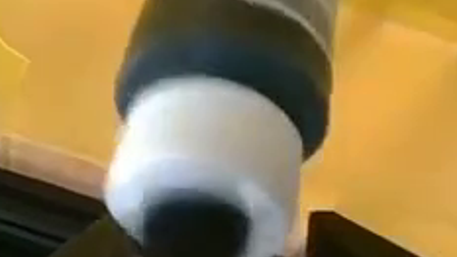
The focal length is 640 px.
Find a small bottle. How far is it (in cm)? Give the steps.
Pixel: (226, 71)
Edge pixels: (116, 89), (326, 113)
Apparent size = √((326 - 116)² + (113 - 89)²) = 211 px
Actual size ≈ 3.1 cm
Depth = focal length × actual size / apparent size = 640 × 3.1 / 211 = 9.4 cm
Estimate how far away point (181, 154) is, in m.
0.081
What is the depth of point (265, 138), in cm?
8.5
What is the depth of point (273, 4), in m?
0.093
